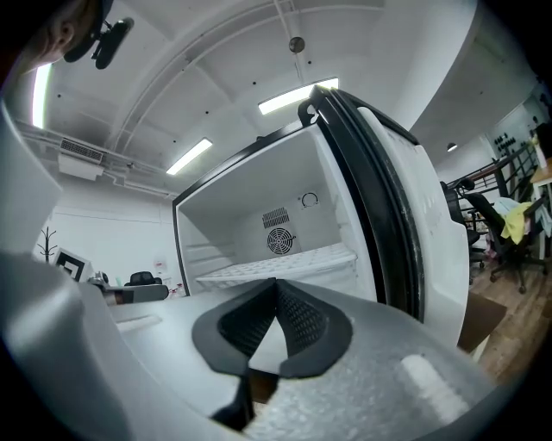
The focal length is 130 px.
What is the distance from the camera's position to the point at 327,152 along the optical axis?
6.09 inches

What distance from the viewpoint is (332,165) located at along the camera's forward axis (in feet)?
0.50

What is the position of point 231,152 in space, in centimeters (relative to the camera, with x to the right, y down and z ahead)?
(-106.3, -154.5, 284.3)

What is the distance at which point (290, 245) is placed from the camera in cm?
36.7

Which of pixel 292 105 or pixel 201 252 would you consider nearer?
pixel 201 252

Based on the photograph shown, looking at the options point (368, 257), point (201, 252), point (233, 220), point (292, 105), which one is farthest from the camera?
point (292, 105)

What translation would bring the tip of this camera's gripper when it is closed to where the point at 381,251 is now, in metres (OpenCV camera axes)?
(0.106, -0.020, -0.006)

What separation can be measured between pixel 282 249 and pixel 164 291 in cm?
29.9

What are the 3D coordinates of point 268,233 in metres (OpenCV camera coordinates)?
(-0.023, 0.054, 0.399)

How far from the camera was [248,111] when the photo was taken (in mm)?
2011

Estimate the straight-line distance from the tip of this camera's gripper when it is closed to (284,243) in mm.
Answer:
271

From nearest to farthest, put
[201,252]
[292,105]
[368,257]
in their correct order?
[368,257]
[201,252]
[292,105]

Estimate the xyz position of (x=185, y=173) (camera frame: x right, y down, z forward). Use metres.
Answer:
(-2.390, -1.129, 2.925)

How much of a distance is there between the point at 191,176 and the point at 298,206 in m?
3.77

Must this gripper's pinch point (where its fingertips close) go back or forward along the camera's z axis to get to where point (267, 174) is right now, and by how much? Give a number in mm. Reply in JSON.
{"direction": "forward", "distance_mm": 146}

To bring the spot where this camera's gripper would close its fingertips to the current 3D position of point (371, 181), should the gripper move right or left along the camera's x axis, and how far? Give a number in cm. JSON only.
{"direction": "right", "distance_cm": 9.3}

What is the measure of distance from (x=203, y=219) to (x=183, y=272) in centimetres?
15.8

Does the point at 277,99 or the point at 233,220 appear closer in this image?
the point at 233,220

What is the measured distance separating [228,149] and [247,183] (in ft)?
10.13

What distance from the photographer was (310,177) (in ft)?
0.97

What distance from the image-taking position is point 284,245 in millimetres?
374

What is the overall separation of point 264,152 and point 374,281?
0.23 m

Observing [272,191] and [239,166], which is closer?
[239,166]

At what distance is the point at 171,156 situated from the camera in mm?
2397

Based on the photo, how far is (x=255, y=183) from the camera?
27.6cm

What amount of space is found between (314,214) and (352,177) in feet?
0.72

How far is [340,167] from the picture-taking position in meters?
0.14
